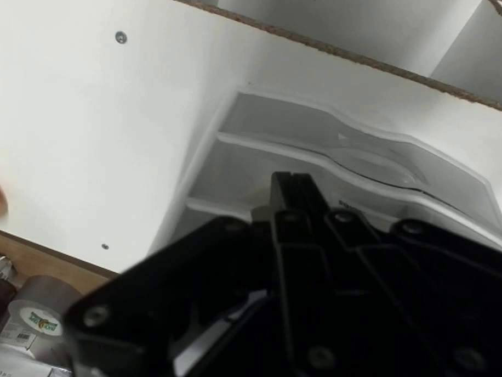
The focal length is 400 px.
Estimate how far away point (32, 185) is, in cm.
36.9
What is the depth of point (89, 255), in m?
0.421
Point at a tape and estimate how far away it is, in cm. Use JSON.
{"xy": [46, 296], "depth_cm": 59.8}
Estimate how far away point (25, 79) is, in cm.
29.4
